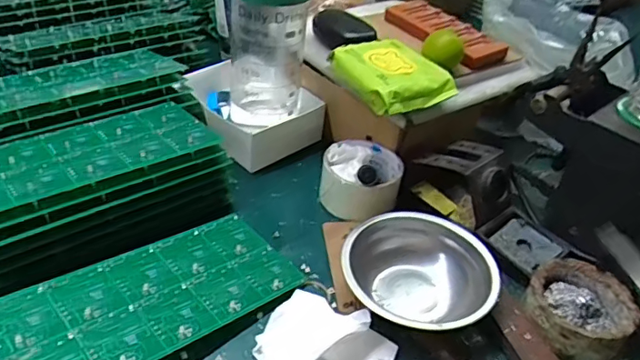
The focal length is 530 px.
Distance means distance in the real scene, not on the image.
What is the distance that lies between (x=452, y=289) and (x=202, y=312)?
216 millimetres

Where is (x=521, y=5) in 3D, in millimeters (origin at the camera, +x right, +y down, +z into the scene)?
(279, -242, 740)

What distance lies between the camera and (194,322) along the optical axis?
1.328ft

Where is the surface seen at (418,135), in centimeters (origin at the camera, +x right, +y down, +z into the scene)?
(11.1, -5.0, 60.1)

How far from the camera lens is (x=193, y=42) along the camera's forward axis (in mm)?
725

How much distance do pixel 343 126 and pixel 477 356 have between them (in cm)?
30.6

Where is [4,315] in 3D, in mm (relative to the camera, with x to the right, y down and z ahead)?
(-220, 94, 371)

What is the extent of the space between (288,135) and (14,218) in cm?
29.8

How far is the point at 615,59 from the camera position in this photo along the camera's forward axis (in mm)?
687

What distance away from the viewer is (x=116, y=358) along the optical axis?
364 millimetres

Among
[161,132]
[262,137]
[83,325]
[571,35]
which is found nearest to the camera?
[83,325]

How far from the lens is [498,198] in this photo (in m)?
0.52

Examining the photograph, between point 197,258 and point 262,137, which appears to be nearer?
point 197,258

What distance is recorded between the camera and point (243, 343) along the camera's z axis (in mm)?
414

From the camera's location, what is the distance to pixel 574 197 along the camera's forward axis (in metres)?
0.54

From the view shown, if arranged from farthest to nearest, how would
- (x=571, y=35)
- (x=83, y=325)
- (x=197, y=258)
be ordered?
(x=571, y=35) > (x=197, y=258) > (x=83, y=325)

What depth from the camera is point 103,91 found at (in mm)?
539

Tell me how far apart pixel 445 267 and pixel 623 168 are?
17.6 cm

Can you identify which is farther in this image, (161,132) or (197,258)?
(161,132)

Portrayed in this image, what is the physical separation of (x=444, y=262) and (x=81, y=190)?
316mm

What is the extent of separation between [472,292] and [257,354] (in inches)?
7.49

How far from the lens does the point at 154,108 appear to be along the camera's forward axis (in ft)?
1.83

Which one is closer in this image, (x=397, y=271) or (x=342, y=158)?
(x=397, y=271)
